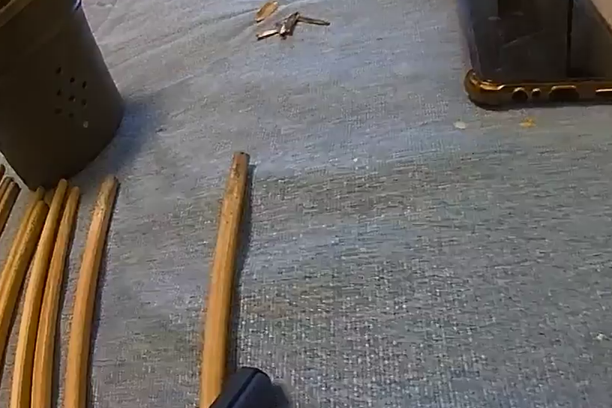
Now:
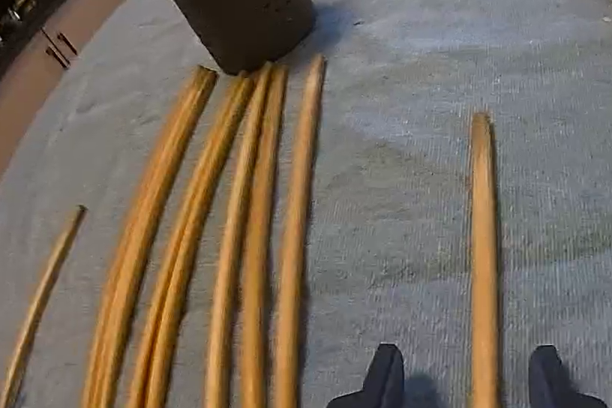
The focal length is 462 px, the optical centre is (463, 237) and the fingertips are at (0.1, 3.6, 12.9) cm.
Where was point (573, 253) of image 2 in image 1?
out of view
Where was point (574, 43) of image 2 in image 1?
[414, 164]
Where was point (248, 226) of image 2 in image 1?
out of view
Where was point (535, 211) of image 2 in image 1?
out of view
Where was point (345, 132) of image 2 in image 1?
[127, 298]
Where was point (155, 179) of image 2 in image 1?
out of view
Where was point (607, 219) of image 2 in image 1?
out of view
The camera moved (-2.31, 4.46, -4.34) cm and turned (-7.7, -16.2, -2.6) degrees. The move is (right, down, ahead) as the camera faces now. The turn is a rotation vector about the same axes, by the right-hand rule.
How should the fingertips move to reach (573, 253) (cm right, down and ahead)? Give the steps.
Match in image 1: out of view, so can't triangulate
Estimated depth ≈ 14.7 cm
Right of the camera = (x - centre x) · depth / focal length = (573 - 463) · 14.7 / 462 = 3.5 cm
Down from the camera = (y - centre y) · depth / focal length = (253 - 237) · 14.7 / 462 = 0.5 cm
Offset = (right, down, depth) - fingertips = (3.5, 0.5, 14.7) - (0.1, 3.6, 12.9) = (3.4, -3.1, 1.8) cm
Between the fingers? no
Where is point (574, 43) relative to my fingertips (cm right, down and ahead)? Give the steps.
Match in image 1: (414, 164)
Lens distortion: too large to triangulate
Estimated depth ≈ 20.2 cm
Right of the camera ≈ 5.3 cm
Down from the camera ≈ -9.3 cm
Offset = (right, down, depth) - fingertips = (5.3, -9.3, 20.2) - (0.1, 3.6, 12.9) = (5.2, -12.9, 7.3) cm
Between the fingers? no
